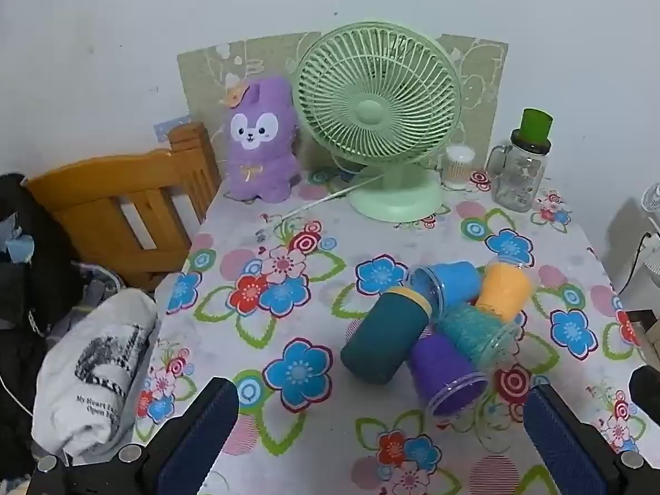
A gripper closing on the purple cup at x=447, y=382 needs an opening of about 6.3 cm.
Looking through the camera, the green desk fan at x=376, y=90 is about 36.0 cm away.
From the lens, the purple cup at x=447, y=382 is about 32.3 cm away.
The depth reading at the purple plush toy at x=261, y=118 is 51.3 cm.
